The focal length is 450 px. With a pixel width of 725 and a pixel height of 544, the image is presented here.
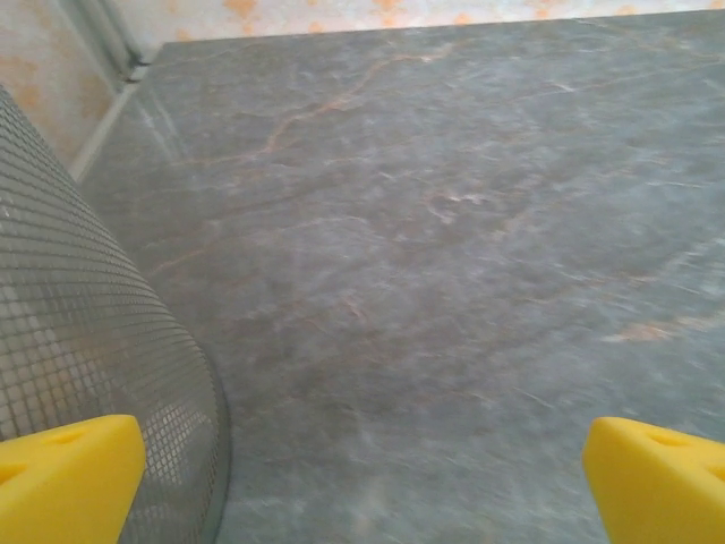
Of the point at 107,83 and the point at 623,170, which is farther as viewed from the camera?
the point at 107,83

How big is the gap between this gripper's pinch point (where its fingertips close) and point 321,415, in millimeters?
136

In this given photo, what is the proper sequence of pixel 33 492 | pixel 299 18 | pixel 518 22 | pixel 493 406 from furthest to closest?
pixel 299 18 > pixel 518 22 > pixel 493 406 > pixel 33 492

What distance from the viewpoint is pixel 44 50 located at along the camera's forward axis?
400 millimetres

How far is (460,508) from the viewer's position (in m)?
0.194

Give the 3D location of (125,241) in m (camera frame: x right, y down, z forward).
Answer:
(-0.159, -0.021, 0.303)

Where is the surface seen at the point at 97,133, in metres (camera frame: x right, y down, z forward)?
(-0.235, -0.127, 0.400)

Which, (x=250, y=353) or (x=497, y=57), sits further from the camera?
(x=497, y=57)

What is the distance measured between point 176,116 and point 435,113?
0.714ft

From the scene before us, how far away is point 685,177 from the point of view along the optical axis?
281 millimetres

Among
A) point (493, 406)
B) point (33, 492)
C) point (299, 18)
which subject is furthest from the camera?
point (299, 18)

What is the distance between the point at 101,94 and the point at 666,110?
0.521 meters

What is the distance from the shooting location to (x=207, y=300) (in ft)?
0.881

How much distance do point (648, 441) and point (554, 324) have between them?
16.8 cm

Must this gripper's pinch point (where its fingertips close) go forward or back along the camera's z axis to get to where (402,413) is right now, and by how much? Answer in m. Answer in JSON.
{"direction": "forward", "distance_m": 0.126}

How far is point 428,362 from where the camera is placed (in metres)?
0.232

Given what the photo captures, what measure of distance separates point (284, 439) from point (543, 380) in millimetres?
131

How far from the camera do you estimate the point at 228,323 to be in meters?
0.258

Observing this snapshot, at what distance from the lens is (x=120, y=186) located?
335 mm

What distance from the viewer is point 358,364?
23.6 centimetres

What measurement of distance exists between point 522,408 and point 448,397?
0.036 metres

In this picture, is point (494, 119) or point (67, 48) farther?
point (67, 48)

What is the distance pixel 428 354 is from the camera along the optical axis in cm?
23.5

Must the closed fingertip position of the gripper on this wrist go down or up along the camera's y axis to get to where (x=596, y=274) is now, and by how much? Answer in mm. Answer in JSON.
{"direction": "up", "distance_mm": 34}

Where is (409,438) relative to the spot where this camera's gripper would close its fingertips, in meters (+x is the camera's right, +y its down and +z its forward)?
(0.024, 0.044, 0.119)

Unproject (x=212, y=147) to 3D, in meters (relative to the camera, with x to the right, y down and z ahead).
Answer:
(-0.113, -0.098, 0.348)

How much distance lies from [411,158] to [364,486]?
216 mm
